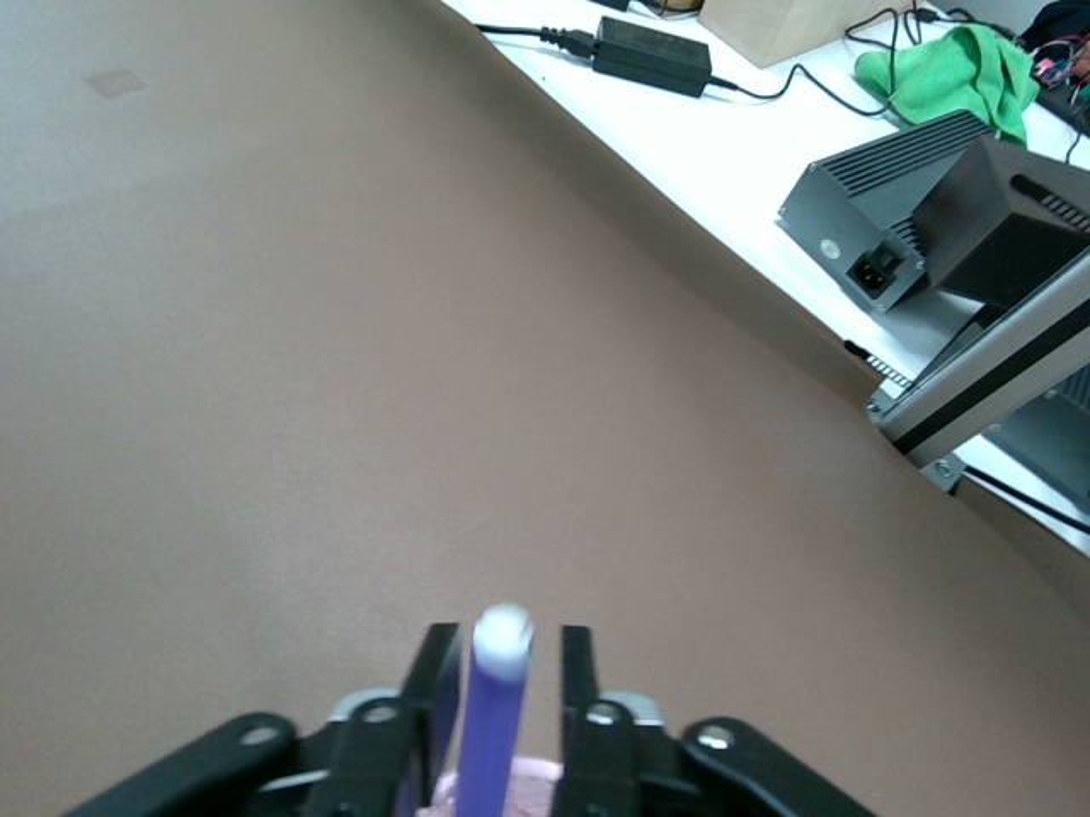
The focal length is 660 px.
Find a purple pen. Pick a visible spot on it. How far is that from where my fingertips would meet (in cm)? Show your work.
Where the fingertips would meet: pixel (508, 665), depth ≈ 16.4 cm
Purple pen: pixel (504, 628), depth ≈ 14.2 cm
Forward = object depth − fingertip depth = 14.2 − 16.4 = -2.2 cm
Right of the fingertips ≈ 0.1 cm
Down from the fingertips ≈ -1.6 cm
Distance = √(forward² + right² + down²) = √((-2.2)² + 0.1² + (-1.6)²) = 2.7 cm
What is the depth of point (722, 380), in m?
0.415
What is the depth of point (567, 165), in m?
0.495
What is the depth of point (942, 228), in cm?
44.0
